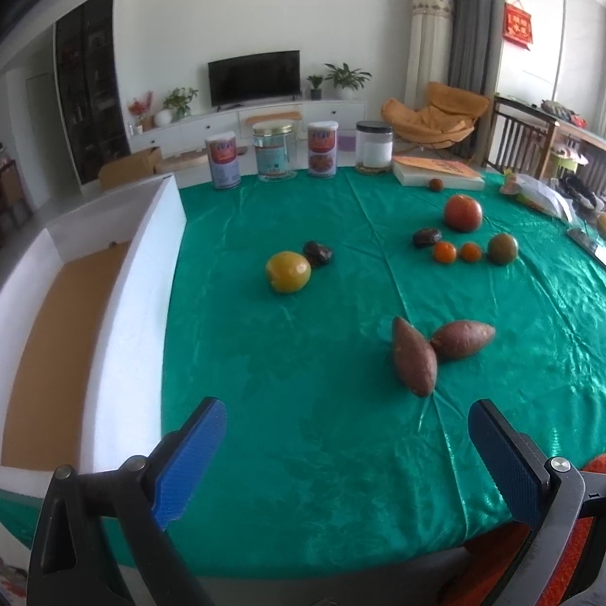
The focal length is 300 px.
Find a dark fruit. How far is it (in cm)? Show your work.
Position in the image: (318, 253)
Opposite edges: (302, 249), (330, 261)
Span in the image = √((330 - 302)² + (261 - 249)²) = 30 px
Physical span ≈ 3.9 cm
Depth = focal length · physical span / span in the image = 300 · 3.9 / 30 = 39.0 cm
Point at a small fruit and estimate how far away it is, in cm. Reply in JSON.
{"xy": [435, 184], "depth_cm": 55.7}
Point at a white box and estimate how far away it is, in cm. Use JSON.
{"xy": [147, 286], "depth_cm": 26.7}
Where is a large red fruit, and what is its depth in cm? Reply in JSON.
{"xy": [463, 213], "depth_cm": 43.0}
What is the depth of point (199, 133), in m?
2.139
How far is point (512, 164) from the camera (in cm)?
186.0
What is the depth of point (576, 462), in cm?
20.4
